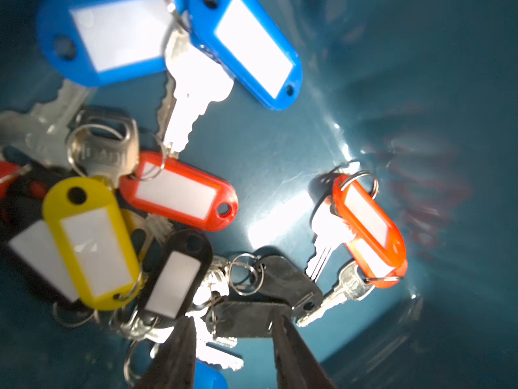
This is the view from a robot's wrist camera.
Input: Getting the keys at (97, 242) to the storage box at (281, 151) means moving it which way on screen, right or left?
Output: right
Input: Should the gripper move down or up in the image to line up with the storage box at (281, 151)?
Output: up
